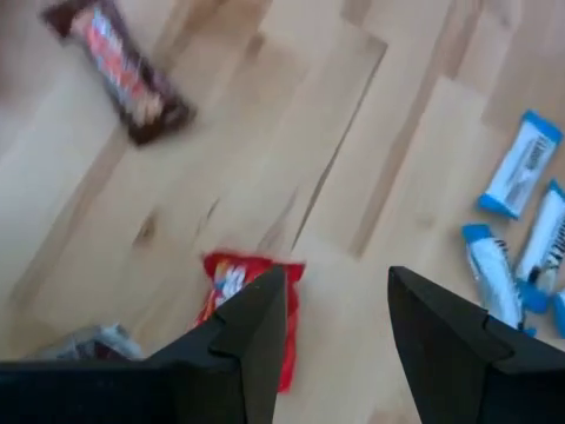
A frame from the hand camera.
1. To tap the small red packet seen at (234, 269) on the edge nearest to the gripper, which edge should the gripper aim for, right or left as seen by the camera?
Right.
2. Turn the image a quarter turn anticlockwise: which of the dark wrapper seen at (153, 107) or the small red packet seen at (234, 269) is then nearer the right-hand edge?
The small red packet.
